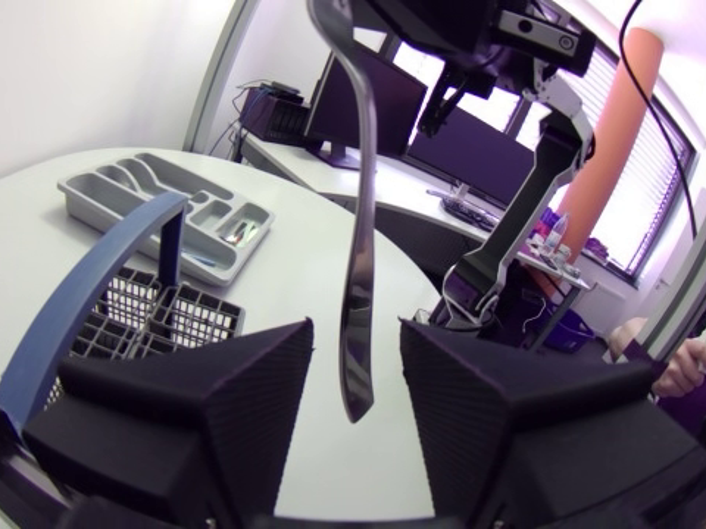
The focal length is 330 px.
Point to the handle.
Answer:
[362,221]

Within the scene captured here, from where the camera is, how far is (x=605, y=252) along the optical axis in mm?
2582

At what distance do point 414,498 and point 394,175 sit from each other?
1.755 m

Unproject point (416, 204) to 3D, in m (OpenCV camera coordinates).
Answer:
(0.287, -0.265, 1.456)

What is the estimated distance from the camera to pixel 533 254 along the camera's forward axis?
1.606 meters

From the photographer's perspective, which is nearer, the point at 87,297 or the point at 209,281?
the point at 87,297

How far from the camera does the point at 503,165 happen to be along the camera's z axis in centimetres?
177.2

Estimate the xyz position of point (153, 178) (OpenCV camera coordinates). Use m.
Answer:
(-0.412, -0.170, 0.583)

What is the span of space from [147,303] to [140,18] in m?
0.879

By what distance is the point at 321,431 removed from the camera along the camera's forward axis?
33.6 cm

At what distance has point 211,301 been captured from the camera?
26.7 centimetres

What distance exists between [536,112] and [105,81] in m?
2.859

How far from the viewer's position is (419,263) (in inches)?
104.84

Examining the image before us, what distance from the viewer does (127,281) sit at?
0.761 feet

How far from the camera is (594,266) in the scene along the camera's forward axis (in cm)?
263.6

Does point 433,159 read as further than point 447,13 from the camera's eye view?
Yes

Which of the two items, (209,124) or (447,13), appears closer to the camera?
(447,13)

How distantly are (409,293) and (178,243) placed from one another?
0.536 meters
